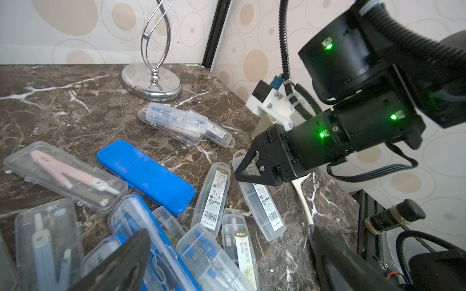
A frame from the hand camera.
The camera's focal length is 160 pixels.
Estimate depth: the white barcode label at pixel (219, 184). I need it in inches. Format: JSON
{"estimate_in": 11.6}

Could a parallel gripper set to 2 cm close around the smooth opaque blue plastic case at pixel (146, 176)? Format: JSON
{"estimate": false}

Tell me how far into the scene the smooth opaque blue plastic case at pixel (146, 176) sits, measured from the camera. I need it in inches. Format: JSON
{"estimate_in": 10.0}

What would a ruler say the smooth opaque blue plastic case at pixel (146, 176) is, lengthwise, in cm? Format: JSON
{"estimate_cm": 15.7}

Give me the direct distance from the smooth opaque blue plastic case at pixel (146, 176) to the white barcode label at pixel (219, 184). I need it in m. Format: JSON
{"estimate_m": 0.120}

